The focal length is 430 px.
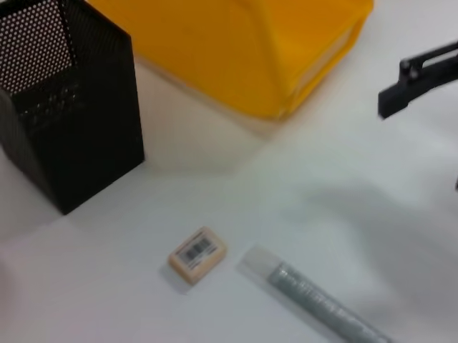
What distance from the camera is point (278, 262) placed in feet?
0.932

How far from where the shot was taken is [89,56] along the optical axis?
28.4 centimetres

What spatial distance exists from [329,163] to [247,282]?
0.401 ft

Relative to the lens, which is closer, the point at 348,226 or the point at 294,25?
the point at 348,226

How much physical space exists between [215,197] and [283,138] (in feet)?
0.273

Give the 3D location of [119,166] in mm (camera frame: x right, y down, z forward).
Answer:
(-73, -5, 306)

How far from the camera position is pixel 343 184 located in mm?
333

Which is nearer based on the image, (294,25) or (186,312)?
(186,312)

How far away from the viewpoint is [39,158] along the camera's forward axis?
24.5 cm

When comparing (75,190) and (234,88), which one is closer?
(75,190)

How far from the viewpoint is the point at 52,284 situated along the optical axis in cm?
26.7

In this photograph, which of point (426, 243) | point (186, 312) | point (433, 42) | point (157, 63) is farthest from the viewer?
point (433, 42)

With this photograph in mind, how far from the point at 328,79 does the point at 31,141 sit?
0.274 metres

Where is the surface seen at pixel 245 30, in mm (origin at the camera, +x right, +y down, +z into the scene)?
(14, -94, 289)

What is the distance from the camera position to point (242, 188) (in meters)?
0.322

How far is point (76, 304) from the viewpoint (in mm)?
261

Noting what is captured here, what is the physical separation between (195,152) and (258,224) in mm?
79

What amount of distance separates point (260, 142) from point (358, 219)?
96 millimetres

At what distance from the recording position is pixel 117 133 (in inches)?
11.06

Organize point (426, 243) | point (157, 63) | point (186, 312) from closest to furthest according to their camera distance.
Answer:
point (186, 312) < point (426, 243) < point (157, 63)

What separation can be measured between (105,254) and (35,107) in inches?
4.25

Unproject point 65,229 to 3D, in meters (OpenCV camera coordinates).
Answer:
(-0.105, 0.037, 0.290)

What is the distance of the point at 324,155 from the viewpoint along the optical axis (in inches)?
13.76
